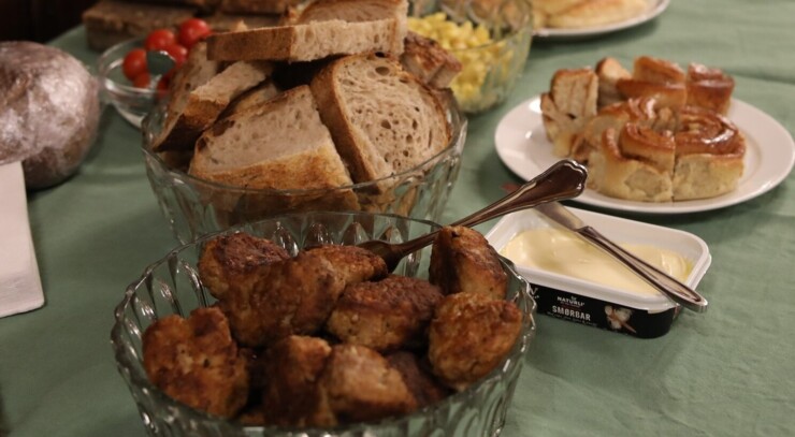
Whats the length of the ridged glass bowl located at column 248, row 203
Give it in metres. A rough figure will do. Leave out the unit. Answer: 0.18
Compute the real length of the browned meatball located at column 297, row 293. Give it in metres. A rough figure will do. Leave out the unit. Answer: 0.08
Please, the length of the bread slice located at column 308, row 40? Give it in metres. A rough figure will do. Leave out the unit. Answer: 0.13
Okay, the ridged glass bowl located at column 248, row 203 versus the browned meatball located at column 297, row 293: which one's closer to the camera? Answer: browned meatball
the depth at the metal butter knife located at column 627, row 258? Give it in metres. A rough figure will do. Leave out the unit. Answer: 0.83
